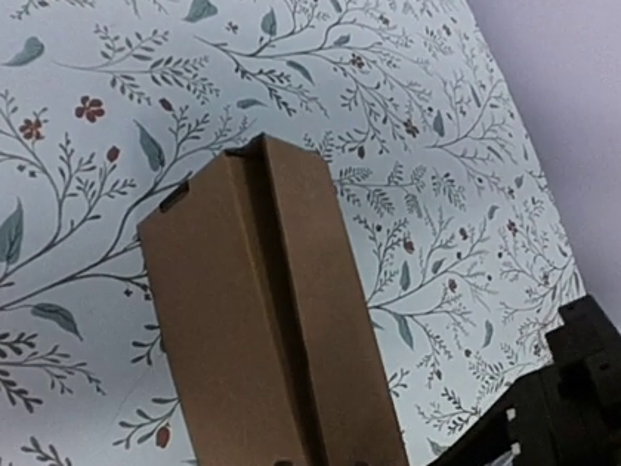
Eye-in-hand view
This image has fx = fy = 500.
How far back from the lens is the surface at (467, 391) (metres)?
The depth is 0.375 metres.
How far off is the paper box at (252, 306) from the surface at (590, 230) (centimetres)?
Somewhere around 60.0 centimetres.
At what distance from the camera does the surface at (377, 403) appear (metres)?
About 0.194 metres from the camera.
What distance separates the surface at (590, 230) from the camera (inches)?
The camera is 24.5 inches from the surface at (590, 230).
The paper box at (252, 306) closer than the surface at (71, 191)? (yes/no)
Yes.
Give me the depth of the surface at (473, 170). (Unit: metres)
Its depth is about 0.483 metres.
